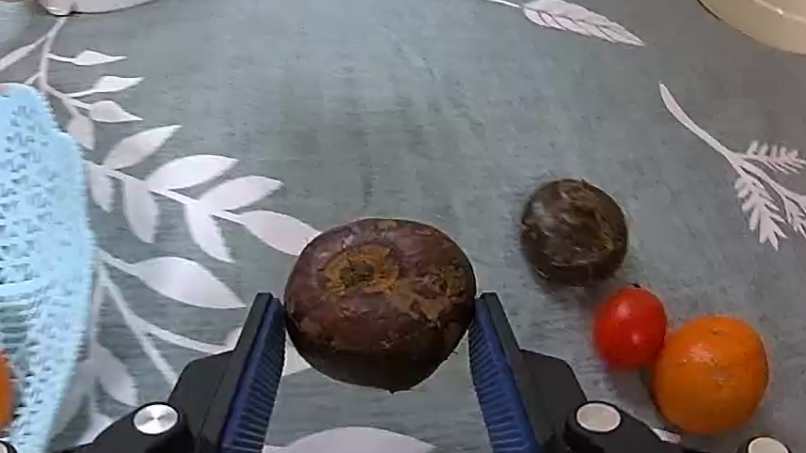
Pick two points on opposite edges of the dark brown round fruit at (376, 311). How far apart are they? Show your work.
True span ≈ 3.7 cm
Endpoints: (363, 385), (393, 220)
Span in the image = sqrt((393 - 363)^2 + (385 - 220)^2) = 168 px
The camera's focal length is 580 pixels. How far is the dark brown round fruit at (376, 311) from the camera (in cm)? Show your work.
Distance = focal length * true span / span in the image = 580 * 3.7 / 168 = 12.8 cm
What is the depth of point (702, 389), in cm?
14.4
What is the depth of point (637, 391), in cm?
17.0
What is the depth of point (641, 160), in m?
0.248
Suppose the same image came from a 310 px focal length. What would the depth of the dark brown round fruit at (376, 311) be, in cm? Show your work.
Distance = focal length * true span / span in the image = 310 * 3.7 / 168 = 6.8 cm
